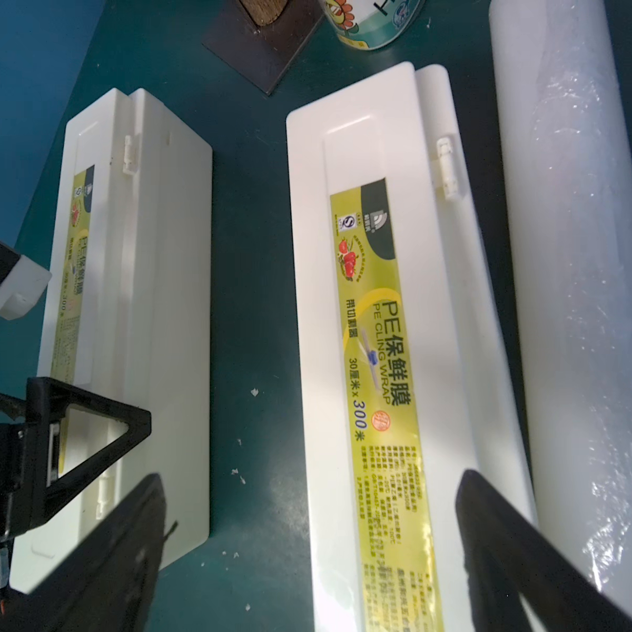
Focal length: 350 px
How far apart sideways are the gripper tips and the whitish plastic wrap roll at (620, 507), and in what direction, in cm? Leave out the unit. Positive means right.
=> +12.4
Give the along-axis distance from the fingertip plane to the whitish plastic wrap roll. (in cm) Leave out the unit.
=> 2.9
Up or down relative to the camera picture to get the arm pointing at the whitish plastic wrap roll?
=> down
